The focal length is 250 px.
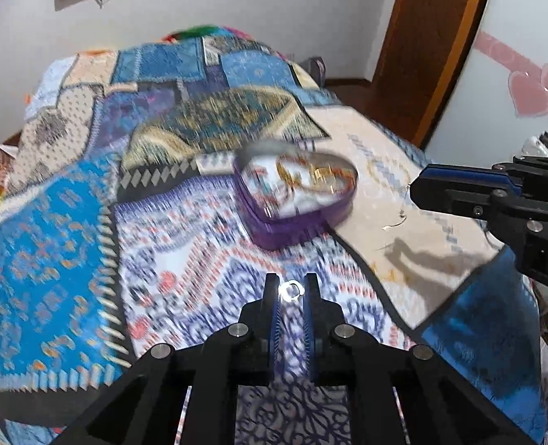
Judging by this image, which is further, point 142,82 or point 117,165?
point 142,82

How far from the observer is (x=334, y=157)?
210 mm

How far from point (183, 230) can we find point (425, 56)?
78.75 inches

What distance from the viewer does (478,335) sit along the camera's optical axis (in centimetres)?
11.3

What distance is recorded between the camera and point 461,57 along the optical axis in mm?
695

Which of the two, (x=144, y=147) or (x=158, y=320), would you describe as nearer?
(x=158, y=320)

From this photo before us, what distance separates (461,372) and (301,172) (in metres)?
0.191

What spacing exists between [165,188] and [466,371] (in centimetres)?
27.0

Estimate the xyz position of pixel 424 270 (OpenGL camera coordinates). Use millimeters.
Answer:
(111, -36, -161)

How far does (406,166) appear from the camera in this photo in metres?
0.264

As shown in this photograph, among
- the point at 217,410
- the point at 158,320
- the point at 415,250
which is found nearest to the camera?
the point at 217,410

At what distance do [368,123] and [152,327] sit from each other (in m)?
0.348

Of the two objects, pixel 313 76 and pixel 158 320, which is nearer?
pixel 158 320

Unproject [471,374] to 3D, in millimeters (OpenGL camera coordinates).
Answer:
(118, -95, -97)

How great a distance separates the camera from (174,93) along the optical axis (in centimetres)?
39.9

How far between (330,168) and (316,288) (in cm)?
12.6

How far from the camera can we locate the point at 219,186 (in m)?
0.213

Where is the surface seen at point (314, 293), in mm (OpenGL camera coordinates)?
(17, -31, -105)

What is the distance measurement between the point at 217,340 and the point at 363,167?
23.3 centimetres

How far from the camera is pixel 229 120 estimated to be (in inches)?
10.95

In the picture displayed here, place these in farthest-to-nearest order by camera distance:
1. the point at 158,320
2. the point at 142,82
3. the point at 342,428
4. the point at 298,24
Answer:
the point at 298,24 > the point at 142,82 > the point at 158,320 > the point at 342,428

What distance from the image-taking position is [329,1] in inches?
47.91

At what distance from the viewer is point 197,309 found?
154mm
